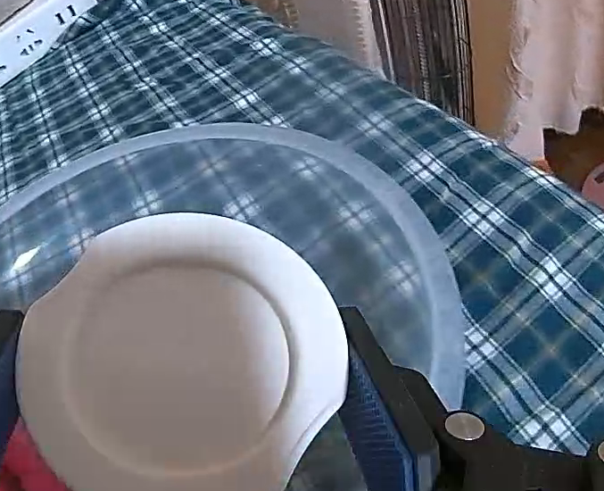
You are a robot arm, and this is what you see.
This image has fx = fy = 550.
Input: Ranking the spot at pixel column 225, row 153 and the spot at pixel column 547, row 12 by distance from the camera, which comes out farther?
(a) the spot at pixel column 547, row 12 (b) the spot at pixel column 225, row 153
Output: a
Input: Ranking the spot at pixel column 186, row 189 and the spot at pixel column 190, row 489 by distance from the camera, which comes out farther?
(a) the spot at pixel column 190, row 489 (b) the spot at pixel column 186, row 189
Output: b
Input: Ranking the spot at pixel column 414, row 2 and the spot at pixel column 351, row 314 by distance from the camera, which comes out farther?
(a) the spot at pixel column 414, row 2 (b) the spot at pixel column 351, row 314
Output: a
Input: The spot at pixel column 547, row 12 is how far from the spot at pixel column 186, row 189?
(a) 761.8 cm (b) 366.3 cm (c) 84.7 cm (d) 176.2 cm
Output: c
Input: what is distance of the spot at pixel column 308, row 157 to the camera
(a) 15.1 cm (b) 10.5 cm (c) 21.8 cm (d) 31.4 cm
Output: c
